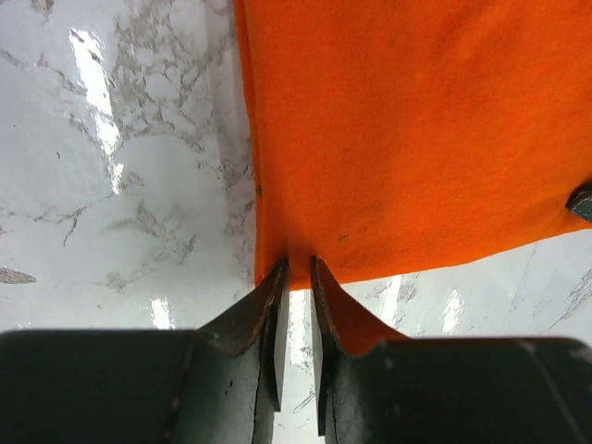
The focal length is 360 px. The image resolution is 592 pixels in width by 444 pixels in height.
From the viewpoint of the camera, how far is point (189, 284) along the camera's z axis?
146mm

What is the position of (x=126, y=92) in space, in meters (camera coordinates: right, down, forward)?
(-0.051, -0.038, 0.105)

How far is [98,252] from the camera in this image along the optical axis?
5.03 inches

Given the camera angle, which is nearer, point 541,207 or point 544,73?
point 544,73

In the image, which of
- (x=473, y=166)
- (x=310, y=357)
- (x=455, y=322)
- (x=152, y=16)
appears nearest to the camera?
(x=152, y=16)

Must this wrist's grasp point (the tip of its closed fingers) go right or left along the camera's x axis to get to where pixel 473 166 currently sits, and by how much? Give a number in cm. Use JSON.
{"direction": "right", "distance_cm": 7.1}

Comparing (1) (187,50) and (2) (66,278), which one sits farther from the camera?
(2) (66,278)

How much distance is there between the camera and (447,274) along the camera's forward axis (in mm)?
189

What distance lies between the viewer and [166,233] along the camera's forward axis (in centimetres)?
13.2

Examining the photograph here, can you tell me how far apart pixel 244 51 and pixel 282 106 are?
19mm

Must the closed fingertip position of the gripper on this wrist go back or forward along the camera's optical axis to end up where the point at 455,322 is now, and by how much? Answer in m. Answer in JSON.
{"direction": "forward", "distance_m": 0.064}

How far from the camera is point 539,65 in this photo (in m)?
0.130

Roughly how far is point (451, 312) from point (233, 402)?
0.182 m

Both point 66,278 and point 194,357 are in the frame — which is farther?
point 66,278

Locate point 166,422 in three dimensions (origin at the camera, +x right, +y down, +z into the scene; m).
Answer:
(-0.011, 0.017, 0.031)

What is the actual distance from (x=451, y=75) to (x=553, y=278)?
166 mm

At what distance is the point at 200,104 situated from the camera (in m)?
0.113

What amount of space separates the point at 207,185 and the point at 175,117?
0.99 inches

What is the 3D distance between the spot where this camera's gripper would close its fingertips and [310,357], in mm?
67

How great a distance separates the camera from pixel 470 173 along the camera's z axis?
14.7 centimetres

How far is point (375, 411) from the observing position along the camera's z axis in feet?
0.135

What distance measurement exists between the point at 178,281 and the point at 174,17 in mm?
92

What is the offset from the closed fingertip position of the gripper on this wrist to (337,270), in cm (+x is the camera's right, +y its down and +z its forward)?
(1.7, 0.2, 0.7)

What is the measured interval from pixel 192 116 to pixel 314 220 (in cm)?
5.7

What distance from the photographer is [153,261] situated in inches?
5.34

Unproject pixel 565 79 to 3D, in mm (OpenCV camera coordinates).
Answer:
(100, -55, 136)

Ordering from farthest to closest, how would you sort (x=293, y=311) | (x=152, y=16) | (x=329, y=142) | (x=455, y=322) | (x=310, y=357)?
(x=455, y=322), (x=310, y=357), (x=293, y=311), (x=329, y=142), (x=152, y=16)
